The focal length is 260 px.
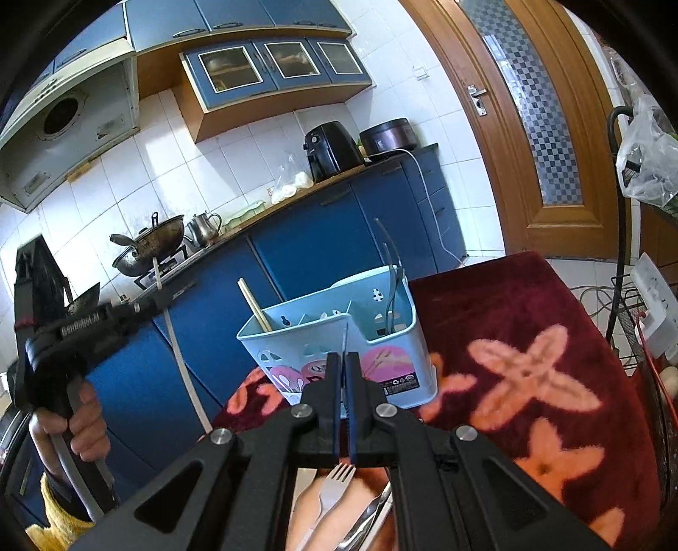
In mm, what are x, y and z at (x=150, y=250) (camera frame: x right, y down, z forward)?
(-609, -94, 680)

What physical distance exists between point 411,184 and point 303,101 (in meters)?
0.79

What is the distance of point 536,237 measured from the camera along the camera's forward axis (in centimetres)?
115.5

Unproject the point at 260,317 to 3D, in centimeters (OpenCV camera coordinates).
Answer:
(-9.8, 5.1, 31.0)

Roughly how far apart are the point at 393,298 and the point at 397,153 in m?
1.27

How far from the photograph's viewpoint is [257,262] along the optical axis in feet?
2.56

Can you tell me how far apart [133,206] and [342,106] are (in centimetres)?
146.9

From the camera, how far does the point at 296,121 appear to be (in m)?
1.37

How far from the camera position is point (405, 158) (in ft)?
3.92

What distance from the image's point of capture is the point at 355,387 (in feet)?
0.30

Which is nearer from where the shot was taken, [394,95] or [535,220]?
[535,220]

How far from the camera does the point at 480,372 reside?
249 mm

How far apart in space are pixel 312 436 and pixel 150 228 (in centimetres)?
88.6

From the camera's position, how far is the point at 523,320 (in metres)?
0.28

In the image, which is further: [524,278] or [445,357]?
[524,278]

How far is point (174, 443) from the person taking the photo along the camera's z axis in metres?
0.58

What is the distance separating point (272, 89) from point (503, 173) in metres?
1.24

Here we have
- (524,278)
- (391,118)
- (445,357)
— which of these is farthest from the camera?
(391,118)

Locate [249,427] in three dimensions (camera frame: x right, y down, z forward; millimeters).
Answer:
(-129, 215, 310)

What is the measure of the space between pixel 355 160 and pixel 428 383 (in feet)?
3.90

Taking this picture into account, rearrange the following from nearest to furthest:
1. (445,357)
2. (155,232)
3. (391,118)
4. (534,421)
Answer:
(534,421)
(445,357)
(155,232)
(391,118)

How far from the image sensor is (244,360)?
75.5cm

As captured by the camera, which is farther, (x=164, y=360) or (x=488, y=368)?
(x=164, y=360)
